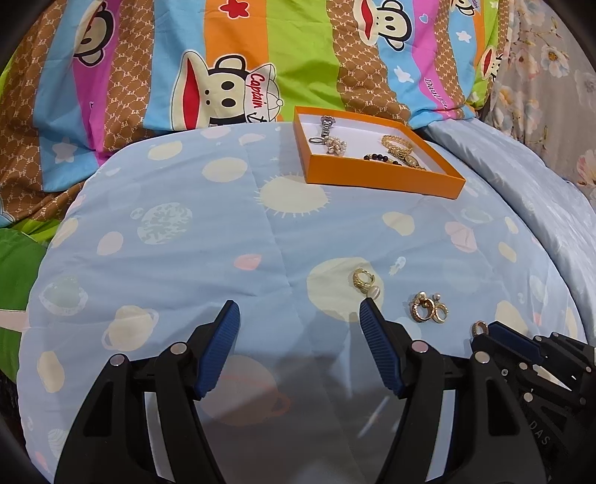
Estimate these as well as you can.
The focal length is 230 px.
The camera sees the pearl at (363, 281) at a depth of 15.1 cm.
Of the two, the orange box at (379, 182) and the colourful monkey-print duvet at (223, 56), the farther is the colourful monkey-print duvet.
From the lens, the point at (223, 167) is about 23.2 cm away.
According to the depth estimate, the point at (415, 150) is 33.0 cm from the camera.
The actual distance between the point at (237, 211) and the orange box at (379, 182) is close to 14.6 cm.
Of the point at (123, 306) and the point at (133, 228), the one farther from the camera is the point at (133, 228).
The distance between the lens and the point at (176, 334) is 11.3 cm.
